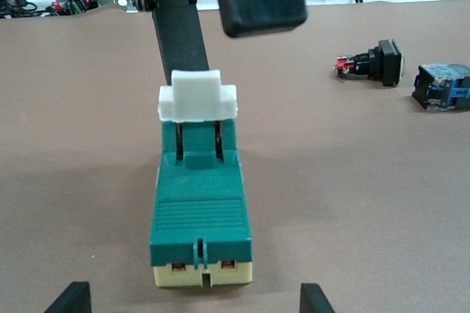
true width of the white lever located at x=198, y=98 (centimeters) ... 2.6
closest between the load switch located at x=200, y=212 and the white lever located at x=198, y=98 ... load switch
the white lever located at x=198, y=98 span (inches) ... 1.6
